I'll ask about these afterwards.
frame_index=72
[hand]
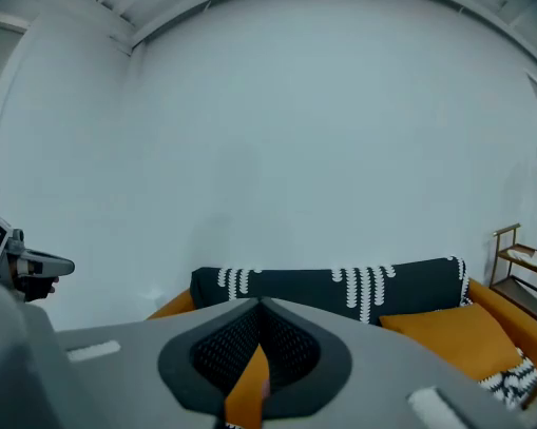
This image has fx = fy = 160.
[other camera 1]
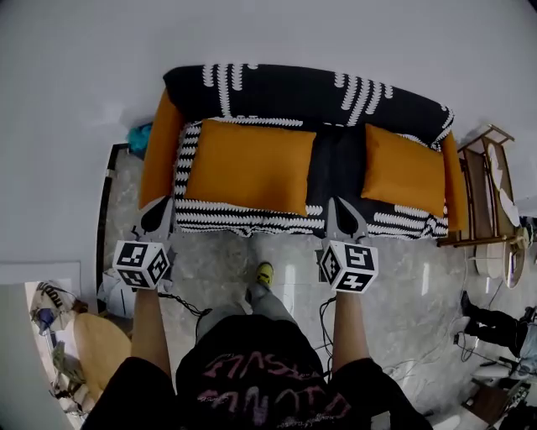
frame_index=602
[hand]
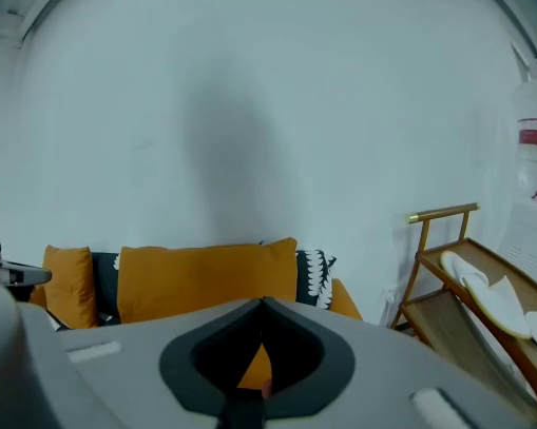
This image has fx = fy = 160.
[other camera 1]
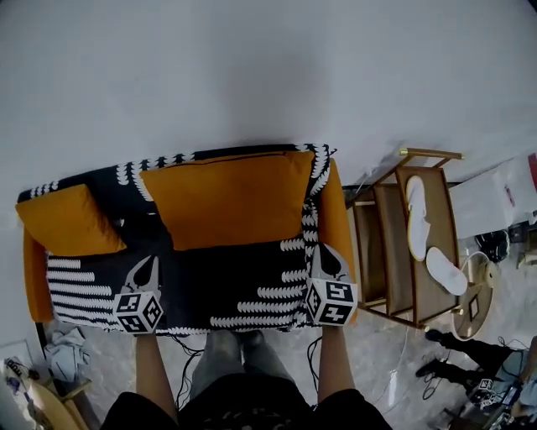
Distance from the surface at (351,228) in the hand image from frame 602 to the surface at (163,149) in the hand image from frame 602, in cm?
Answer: 59.1 centimeters
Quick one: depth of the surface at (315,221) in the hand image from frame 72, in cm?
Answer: 72.6 centimeters
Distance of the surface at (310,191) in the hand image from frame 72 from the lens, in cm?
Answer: 71.9 centimeters
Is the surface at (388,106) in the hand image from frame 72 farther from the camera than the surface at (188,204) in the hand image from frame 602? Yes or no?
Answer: yes
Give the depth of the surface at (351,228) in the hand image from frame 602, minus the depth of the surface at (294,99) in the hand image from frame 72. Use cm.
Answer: -24.3 centimeters
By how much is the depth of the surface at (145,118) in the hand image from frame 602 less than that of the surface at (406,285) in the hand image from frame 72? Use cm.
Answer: 21.6 centimeters
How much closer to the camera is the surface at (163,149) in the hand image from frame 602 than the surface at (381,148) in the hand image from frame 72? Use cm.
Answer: 23.9 centimeters
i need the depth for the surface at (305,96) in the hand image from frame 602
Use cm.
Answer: 34.5 centimeters
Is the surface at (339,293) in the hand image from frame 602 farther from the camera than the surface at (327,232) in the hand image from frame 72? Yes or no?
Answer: no
